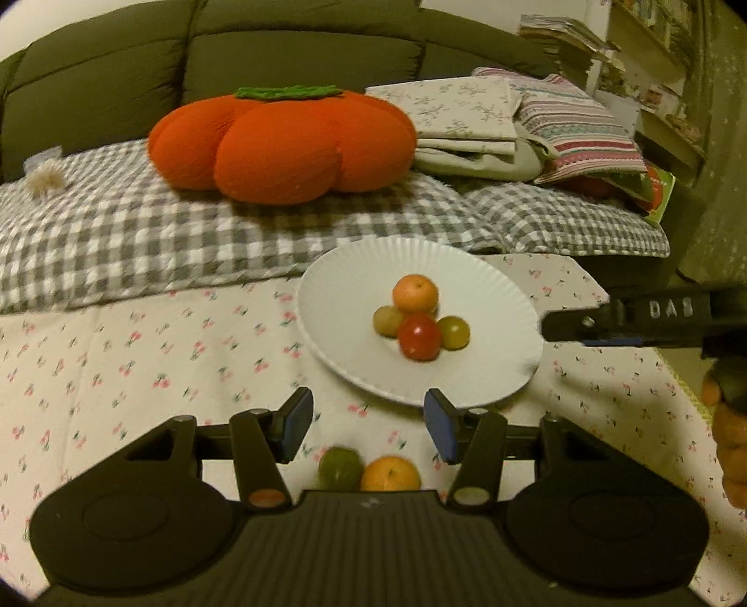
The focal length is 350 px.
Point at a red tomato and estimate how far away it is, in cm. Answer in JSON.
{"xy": [419, 336], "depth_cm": 27.0}
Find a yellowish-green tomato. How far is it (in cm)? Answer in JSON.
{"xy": [454, 331], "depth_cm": 28.8}
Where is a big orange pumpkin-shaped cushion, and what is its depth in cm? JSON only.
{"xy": [285, 145], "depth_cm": 30.0}
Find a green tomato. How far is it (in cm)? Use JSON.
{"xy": [339, 468], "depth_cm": 19.0}
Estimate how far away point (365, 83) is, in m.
0.694
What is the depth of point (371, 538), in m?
0.050
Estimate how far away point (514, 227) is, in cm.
47.0
